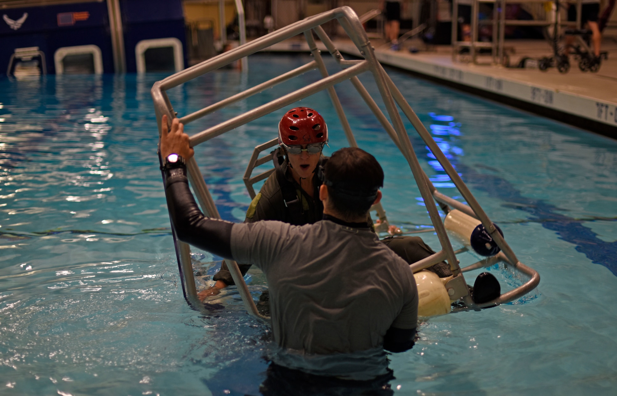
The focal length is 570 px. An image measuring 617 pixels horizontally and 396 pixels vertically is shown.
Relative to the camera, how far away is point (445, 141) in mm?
8836

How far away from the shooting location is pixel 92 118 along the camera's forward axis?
1045cm

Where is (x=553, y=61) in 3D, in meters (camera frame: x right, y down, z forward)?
(5.56, -3.09, 12.91)

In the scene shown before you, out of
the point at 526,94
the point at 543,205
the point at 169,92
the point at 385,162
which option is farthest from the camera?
the point at 169,92

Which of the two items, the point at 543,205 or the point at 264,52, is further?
the point at 264,52

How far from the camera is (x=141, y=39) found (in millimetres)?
16781

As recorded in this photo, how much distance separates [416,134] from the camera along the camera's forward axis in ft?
32.2

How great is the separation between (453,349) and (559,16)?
34.4 feet

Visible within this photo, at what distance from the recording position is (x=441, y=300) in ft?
10.4

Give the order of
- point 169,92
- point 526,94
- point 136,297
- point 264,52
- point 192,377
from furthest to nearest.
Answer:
point 264,52 → point 169,92 → point 526,94 → point 136,297 → point 192,377

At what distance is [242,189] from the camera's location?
6.54m

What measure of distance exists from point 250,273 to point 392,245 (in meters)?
1.15

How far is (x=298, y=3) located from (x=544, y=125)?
20.9m

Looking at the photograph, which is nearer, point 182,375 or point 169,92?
point 182,375

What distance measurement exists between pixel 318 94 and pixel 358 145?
255 inches

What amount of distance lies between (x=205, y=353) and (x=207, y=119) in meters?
8.19

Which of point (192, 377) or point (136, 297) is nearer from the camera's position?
point (192, 377)

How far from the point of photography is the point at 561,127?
9.70 metres

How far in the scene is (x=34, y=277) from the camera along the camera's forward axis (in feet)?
13.5

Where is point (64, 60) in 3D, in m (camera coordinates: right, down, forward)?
(-7.14, -4.02, 16.69)

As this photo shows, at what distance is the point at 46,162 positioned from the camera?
7.38 metres

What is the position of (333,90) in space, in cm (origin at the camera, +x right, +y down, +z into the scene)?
(19, -80, 421)

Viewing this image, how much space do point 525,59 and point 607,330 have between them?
11200 mm
